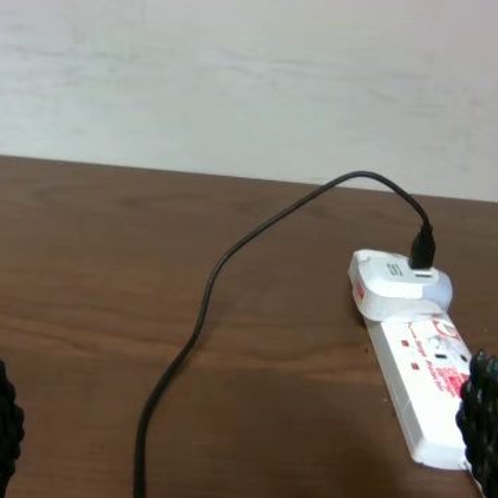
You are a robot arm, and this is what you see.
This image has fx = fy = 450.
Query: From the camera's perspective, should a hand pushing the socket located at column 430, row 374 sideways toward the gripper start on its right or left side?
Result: right
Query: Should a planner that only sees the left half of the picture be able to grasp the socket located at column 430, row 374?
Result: no
